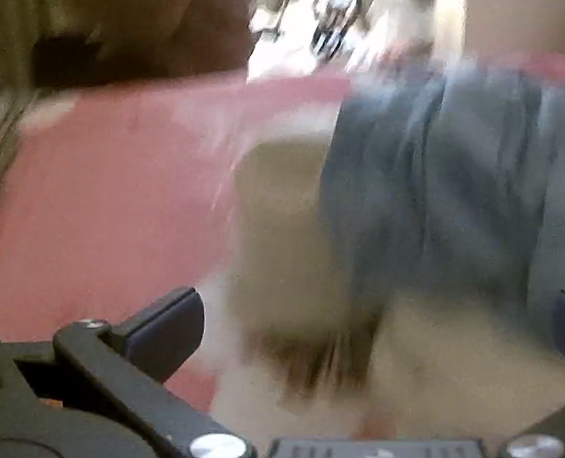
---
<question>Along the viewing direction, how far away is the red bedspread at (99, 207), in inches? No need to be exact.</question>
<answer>roughly 19 inches</answer>
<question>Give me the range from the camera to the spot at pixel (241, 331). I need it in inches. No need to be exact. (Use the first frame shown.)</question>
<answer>roughly 15 inches</answer>
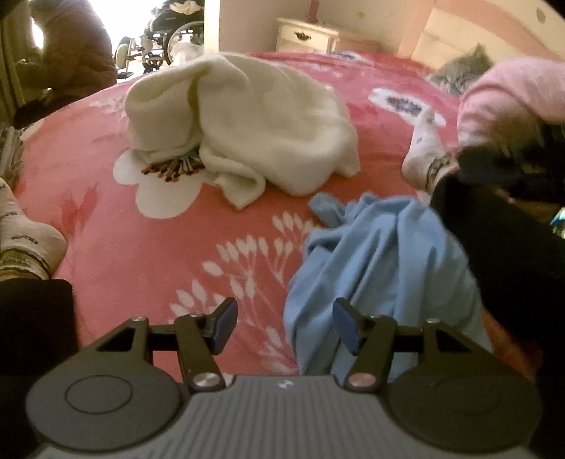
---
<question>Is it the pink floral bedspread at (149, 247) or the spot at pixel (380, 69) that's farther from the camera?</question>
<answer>the spot at pixel (380, 69)</answer>
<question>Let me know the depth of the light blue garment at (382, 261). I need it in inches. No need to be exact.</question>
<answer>roughly 7 inches</answer>
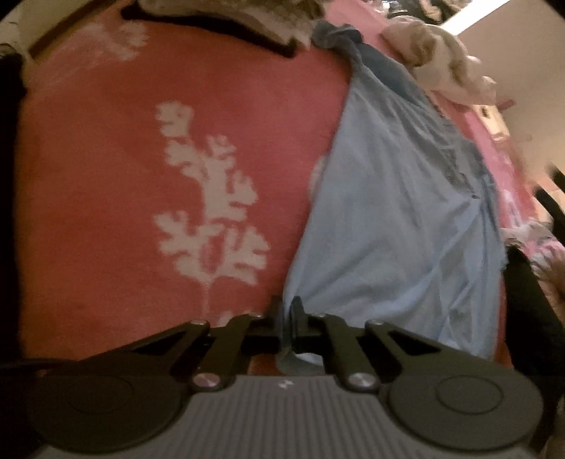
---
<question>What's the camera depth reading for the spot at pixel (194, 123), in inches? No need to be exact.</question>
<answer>roughly 7 inches</answer>
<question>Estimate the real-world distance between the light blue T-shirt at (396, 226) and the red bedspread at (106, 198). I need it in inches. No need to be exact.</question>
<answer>roughly 10 inches</answer>
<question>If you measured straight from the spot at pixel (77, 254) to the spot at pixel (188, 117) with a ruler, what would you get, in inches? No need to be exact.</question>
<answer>roughly 5 inches</answer>
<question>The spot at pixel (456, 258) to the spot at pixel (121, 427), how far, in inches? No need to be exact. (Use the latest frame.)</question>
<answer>roughly 15 inches</answer>
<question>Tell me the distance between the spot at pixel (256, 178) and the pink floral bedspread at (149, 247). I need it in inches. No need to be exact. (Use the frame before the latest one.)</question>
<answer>roughly 6 inches</answer>
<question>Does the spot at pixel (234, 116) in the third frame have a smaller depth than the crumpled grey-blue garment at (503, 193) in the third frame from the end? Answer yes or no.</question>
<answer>yes</answer>
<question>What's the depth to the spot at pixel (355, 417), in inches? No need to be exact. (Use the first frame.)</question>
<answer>roughly 12 inches</answer>
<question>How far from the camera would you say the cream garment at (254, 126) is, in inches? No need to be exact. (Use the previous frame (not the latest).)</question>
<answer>roughly 13 inches</answer>
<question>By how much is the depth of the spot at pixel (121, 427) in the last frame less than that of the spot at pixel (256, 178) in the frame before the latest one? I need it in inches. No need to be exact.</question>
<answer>10 inches</answer>
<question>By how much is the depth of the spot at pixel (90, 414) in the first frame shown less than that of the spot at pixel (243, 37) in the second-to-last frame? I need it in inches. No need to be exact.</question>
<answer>45 inches</answer>
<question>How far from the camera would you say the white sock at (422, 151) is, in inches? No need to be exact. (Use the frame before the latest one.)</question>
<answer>roughly 16 inches</answer>
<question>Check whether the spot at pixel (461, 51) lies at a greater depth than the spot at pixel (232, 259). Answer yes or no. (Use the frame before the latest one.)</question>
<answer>yes</answer>
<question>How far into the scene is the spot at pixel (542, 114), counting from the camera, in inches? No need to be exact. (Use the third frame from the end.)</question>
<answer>roughly 12 inches</answer>
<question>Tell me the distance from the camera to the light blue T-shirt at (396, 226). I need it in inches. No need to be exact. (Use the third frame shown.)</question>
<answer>roughly 10 inches</answer>
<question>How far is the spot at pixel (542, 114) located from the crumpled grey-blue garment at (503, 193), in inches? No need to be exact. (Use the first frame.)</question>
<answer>roughly 2 inches</answer>
